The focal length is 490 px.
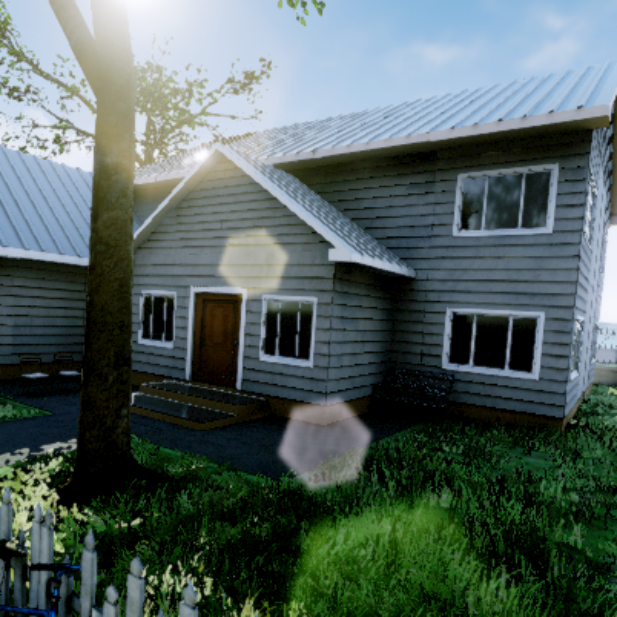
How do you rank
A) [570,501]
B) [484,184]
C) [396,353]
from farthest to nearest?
[396,353] > [484,184] > [570,501]

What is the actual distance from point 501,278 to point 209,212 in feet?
21.8

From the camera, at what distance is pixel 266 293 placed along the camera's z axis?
10432mm

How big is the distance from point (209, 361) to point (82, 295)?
5182 mm

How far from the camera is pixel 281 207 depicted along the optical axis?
33.9 feet

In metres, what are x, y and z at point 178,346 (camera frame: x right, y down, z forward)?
(-3.18, 0.94, 11.77)

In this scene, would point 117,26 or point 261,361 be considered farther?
point 261,361

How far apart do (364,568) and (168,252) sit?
31.5ft

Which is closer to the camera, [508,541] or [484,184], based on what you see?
[508,541]

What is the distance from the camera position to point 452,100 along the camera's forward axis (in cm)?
1516

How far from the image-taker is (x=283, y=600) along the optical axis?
3.52 metres

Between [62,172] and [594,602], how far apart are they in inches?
680

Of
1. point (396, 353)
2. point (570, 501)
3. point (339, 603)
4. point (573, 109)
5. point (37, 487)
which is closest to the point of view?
point (339, 603)

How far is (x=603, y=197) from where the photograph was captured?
14890 mm

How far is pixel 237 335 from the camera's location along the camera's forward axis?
35.7ft

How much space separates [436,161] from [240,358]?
251 inches

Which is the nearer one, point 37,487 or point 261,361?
point 37,487

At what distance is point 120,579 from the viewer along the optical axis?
3748mm

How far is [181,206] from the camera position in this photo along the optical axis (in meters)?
11.9

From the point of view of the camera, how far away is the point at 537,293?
10.5 metres

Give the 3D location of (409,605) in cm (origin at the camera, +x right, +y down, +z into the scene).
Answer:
(74, 221, 355)

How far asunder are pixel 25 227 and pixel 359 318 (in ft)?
29.7

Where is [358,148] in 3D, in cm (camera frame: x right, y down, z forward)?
(116, -380, 1215)
